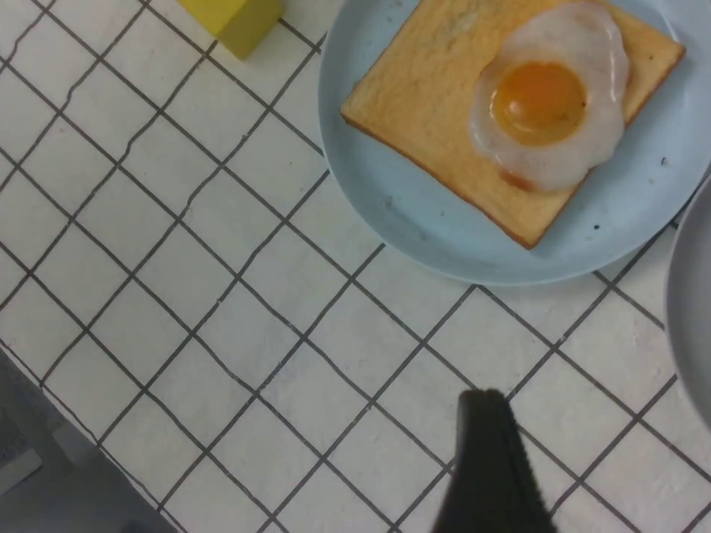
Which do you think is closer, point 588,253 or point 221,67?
point 588,253

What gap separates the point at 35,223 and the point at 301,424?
19.3cm

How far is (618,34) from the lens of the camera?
1.003 ft

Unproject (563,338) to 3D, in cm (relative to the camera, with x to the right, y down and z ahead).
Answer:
(10.0, 3.5, 32.4)

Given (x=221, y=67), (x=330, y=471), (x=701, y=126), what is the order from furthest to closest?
(x=221, y=67)
(x=330, y=471)
(x=701, y=126)

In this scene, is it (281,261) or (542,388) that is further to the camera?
(281,261)

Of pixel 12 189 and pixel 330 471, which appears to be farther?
pixel 12 189

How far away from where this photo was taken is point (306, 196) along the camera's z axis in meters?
0.36

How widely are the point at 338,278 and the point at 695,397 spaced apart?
0.571 feet

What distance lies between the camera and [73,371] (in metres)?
0.38

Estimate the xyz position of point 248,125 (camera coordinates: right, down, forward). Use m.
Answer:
(-0.058, -0.077, 0.368)

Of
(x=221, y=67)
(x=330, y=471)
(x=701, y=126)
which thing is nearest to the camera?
(x=701, y=126)

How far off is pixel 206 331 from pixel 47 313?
0.10 metres

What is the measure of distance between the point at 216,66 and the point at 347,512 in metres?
0.25

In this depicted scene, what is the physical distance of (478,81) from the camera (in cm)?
32.5

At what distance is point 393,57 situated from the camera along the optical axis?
1.103 ft

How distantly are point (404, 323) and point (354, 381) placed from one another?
40 millimetres

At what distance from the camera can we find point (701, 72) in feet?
1.02

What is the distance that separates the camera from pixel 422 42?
0.33 m

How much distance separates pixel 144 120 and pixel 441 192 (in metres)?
0.17

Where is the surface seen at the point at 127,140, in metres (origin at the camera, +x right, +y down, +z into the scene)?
(-0.129, -0.071, 0.382)

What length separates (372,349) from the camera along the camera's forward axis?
341 mm

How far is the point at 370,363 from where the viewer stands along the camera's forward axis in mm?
341
